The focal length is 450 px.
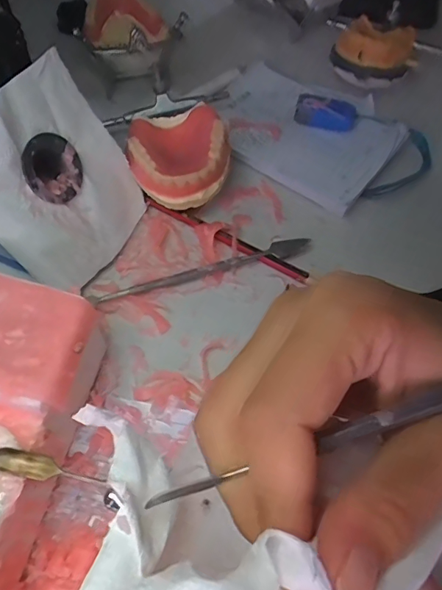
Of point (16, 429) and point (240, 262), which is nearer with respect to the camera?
point (16, 429)

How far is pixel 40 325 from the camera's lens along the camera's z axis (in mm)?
214

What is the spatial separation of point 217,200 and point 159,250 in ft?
0.206

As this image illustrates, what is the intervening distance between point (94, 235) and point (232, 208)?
0.348ft

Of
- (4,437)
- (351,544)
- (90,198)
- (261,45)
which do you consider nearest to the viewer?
(351,544)

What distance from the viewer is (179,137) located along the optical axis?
1.051ft

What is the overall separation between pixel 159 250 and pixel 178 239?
0.021 metres

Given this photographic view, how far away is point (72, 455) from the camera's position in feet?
0.799

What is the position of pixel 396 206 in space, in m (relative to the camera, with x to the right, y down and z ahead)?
(0.135, -0.068, 0.353)

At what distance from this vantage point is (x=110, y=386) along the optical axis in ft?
0.869

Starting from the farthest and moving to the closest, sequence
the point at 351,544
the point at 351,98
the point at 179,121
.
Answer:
the point at 351,98 > the point at 179,121 > the point at 351,544

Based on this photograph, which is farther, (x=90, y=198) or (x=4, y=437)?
(x=90, y=198)

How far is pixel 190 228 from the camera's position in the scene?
0.325 meters

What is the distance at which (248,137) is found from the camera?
0.367 metres

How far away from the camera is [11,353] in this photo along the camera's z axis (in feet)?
0.671

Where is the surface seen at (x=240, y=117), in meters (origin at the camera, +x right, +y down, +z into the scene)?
(0.016, -0.148, 0.383)

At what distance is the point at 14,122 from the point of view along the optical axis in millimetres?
240

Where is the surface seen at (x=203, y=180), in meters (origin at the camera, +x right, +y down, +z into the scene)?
(-0.012, -0.075, 0.298)

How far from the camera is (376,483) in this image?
0.344 feet

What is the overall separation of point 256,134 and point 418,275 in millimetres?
168

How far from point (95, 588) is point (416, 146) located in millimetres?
364

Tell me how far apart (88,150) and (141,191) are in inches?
2.01

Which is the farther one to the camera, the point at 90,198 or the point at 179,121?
the point at 179,121
